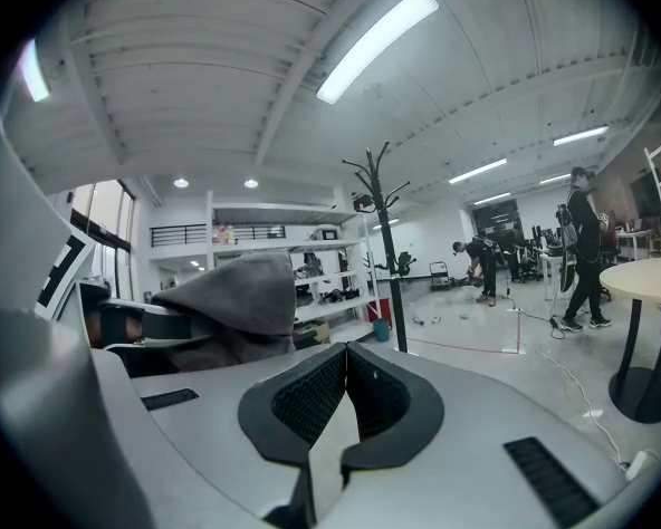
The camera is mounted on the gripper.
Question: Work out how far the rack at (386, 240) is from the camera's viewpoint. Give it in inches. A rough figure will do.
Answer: 33 in

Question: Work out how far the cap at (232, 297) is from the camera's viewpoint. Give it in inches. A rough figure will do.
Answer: 5 in

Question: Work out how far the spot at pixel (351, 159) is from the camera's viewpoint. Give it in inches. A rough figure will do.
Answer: 98 in

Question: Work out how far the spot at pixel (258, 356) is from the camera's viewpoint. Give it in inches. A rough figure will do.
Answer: 5 in

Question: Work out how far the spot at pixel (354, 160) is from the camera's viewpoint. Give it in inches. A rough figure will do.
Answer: 99 in

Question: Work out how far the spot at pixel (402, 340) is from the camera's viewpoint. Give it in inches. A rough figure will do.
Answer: 33 in

